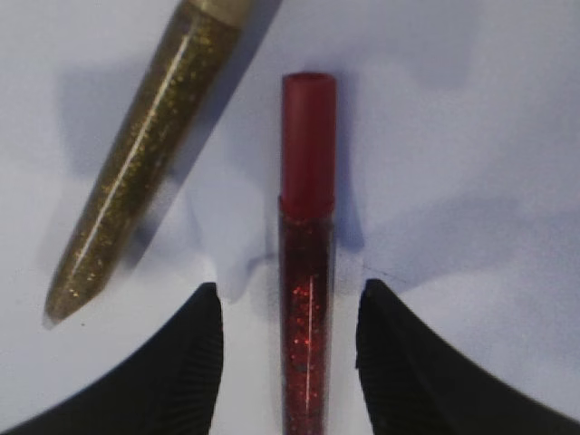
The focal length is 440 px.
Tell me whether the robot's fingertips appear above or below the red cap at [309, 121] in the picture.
Below

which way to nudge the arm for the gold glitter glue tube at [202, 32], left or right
Left

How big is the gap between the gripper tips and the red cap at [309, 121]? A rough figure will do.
0.05 meters

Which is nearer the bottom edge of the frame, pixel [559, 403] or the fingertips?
Pixel [559, 403]

